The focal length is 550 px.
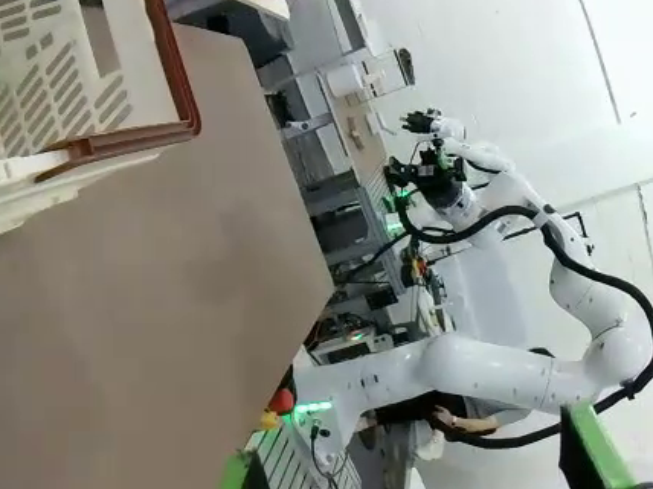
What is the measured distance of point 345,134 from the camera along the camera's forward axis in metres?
2.703

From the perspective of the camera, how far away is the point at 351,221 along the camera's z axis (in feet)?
9.498

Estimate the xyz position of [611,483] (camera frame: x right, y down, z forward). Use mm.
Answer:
(55, 47, 92)

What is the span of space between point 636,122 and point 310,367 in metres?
3.887

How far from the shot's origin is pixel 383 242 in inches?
108.19

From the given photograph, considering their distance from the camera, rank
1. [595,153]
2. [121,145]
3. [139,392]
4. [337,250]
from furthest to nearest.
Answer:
[595,153] → [337,250] → [139,392] → [121,145]

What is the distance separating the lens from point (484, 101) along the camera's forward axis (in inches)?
165.58

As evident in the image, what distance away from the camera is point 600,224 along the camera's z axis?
415.2 centimetres

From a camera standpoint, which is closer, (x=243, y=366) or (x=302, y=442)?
(x=243, y=366)

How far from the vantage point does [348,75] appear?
2571 mm

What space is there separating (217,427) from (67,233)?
0.960 ft

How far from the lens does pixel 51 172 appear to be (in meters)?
0.241

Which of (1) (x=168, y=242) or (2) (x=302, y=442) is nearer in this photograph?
(1) (x=168, y=242)

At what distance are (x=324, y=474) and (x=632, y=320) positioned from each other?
707 millimetres

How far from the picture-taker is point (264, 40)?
295.7 centimetres

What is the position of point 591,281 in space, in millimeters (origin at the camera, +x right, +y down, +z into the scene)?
(498, 67, 958)

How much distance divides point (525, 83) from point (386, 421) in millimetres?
2791

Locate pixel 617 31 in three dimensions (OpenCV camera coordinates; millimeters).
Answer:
(2246, -1728, 3719)

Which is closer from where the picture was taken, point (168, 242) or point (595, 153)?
point (168, 242)

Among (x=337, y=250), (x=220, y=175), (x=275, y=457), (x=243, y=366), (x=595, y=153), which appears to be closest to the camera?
(x=243, y=366)

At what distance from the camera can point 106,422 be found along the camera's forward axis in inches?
18.36

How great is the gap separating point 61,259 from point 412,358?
2.409 feet

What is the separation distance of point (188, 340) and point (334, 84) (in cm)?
215.4
